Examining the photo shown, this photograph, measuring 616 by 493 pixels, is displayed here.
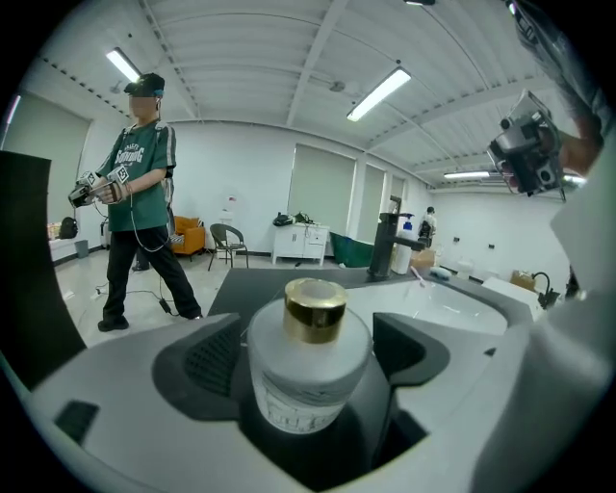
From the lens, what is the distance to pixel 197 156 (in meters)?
2.098

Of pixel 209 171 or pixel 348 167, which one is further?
pixel 348 167

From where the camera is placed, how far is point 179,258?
1964 mm

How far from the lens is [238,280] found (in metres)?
0.270

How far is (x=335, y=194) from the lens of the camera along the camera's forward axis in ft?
10.417

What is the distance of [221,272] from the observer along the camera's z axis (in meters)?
1.855

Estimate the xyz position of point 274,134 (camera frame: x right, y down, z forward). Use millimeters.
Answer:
(-685, -2241, 2429)

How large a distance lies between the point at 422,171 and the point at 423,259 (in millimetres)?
2510

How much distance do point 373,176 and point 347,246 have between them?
209.9 cm

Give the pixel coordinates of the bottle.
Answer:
(308, 360)

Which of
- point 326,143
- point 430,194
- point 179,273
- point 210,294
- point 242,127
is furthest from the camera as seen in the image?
point 430,194

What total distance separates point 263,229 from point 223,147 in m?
1.798

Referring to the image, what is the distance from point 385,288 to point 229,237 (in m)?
2.426

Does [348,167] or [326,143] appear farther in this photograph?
[348,167]

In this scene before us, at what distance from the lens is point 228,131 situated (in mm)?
2158

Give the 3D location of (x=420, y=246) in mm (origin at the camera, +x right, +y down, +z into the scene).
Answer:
(234, -2, 263)

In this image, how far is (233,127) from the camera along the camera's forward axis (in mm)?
2163

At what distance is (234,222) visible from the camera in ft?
7.985
